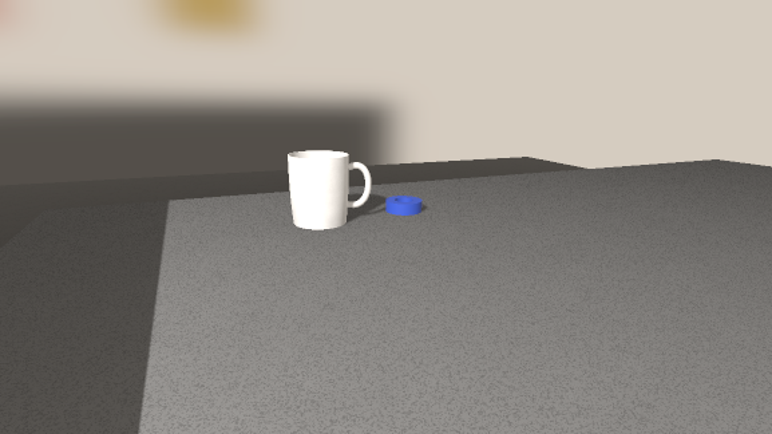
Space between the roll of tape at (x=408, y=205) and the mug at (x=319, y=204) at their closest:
5.2 cm
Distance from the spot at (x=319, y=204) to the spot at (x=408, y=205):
16.2 cm
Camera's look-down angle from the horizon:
16 degrees
